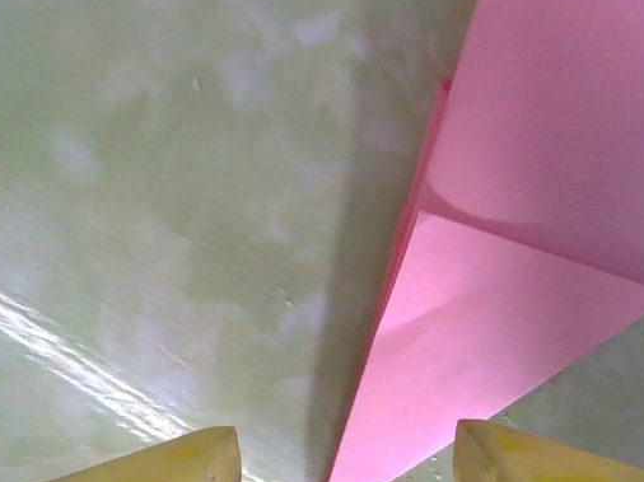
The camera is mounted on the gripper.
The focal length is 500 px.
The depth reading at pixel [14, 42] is 14.2 cm.
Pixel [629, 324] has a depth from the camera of 15.8 cm.
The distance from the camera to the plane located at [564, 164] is 15.5 cm.
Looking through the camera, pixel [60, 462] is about 13.9 cm away.
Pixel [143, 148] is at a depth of 14.4 cm.
